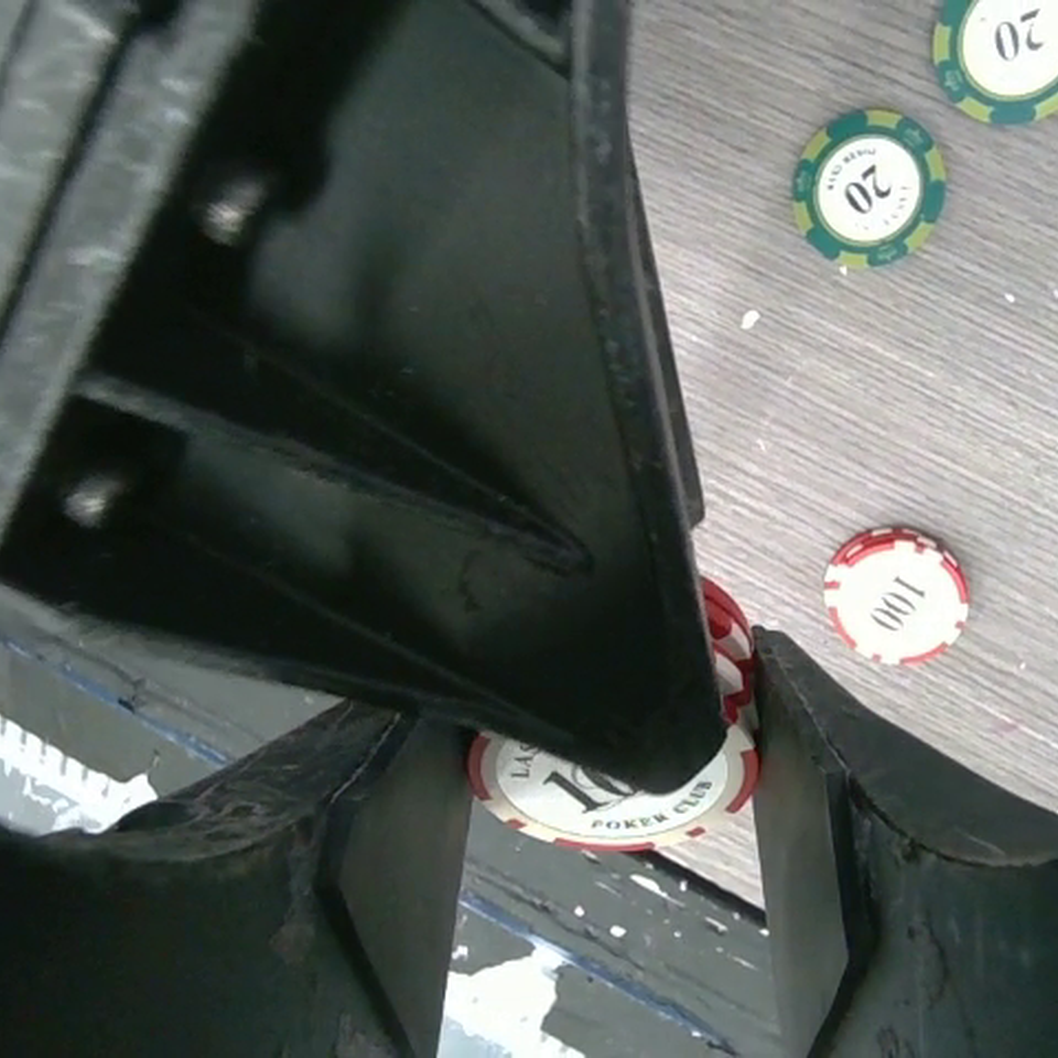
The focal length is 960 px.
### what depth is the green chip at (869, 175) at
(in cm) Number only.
25.0

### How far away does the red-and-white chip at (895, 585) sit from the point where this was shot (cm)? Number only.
28.2

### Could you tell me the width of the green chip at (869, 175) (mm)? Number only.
39

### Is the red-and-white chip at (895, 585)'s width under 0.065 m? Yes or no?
Yes

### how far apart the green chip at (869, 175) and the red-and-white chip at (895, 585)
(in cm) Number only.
11.5

